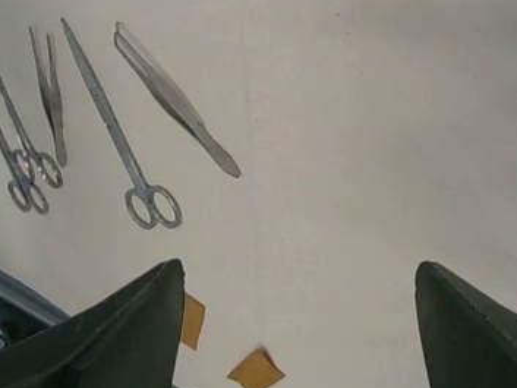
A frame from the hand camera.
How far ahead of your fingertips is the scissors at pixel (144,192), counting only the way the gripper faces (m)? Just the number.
0.155

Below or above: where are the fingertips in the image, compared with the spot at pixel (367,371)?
above

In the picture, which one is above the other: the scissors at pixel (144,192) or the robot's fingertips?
the scissors at pixel (144,192)

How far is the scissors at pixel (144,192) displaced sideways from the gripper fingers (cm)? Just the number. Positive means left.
9.9

